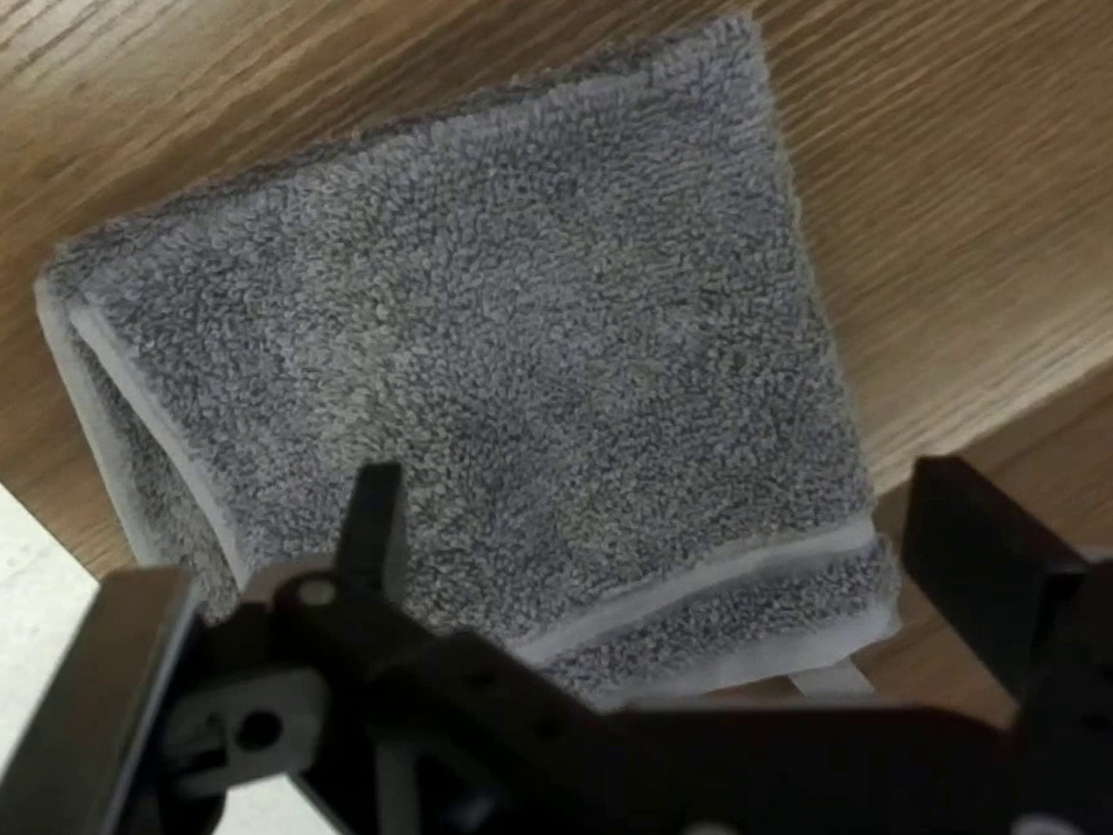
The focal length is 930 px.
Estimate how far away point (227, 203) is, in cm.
22.5
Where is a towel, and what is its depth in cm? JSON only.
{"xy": [489, 297], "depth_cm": 23.0}
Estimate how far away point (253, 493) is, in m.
0.246
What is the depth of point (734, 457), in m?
0.245
